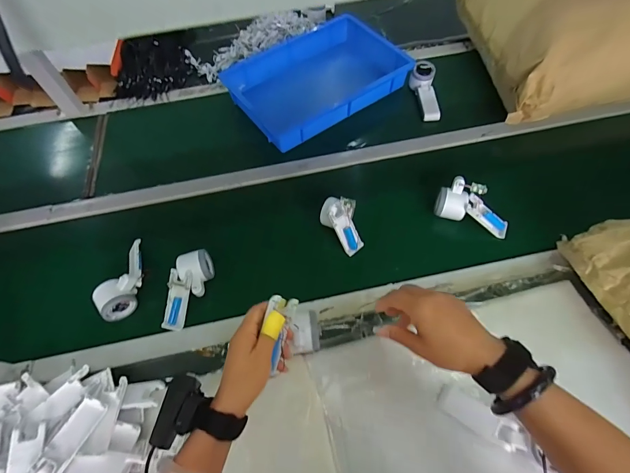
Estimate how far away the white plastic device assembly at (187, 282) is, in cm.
61.3
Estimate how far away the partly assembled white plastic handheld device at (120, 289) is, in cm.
62.2
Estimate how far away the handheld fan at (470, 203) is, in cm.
65.1
